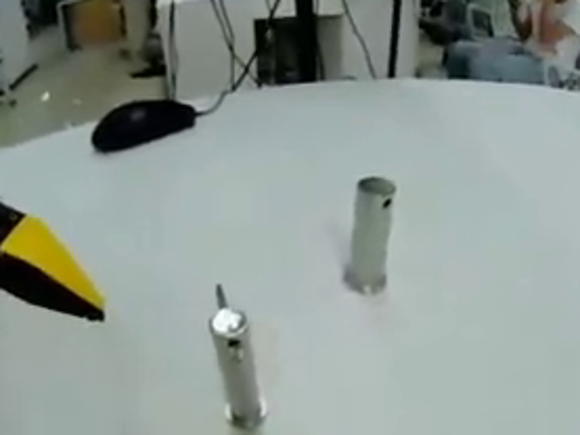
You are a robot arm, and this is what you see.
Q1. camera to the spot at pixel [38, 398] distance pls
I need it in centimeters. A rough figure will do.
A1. 19

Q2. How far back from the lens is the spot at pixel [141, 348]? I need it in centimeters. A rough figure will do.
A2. 22

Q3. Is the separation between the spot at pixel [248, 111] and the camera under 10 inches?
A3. no

